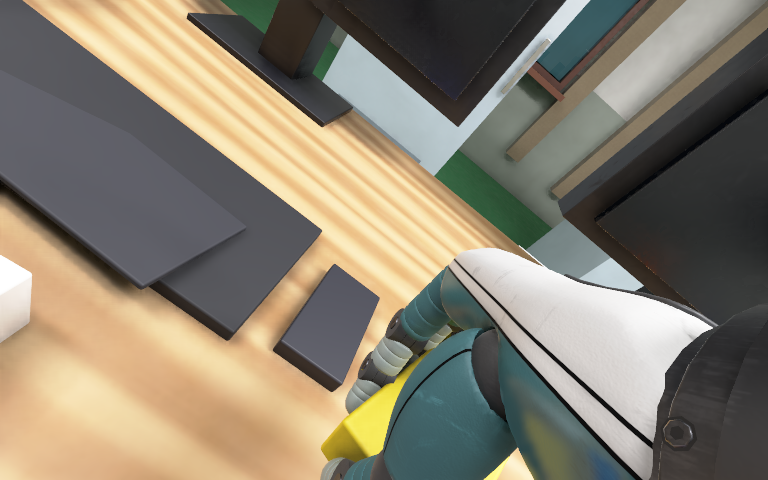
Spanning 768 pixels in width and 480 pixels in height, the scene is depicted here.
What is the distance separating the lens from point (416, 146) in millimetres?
1784

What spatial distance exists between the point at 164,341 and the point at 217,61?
441 millimetres

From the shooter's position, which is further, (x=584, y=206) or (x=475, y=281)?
(x=584, y=206)

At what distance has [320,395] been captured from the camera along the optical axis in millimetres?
283

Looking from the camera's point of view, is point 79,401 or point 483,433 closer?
point 483,433

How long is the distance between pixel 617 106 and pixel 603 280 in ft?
7.915

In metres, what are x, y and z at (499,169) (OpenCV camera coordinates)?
(1.202, -0.734, 3.737)

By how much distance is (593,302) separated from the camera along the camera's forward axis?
6.9 centimetres

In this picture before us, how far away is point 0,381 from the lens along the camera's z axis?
0.609 ft

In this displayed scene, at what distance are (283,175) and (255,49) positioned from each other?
30.2 cm

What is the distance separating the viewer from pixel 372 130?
2.284 feet

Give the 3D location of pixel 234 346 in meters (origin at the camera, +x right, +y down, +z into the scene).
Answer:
(-0.112, 0.080, 0.268)

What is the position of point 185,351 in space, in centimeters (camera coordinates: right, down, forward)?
(-13.6, 7.7, 24.6)

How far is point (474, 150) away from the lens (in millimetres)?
3709

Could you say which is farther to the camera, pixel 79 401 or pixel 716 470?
pixel 79 401

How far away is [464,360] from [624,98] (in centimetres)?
405.1

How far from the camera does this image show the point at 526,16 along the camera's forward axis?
18.23 inches

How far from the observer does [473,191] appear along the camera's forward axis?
317.0cm

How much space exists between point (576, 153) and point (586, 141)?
133 mm

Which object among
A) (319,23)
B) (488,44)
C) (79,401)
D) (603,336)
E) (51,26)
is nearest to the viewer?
(603,336)

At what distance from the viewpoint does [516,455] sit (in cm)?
36.4

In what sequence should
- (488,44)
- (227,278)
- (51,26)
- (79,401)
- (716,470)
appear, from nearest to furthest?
1. (716,470)
2. (79,401)
3. (227,278)
4. (51,26)
5. (488,44)

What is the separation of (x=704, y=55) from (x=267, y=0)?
3.696 meters
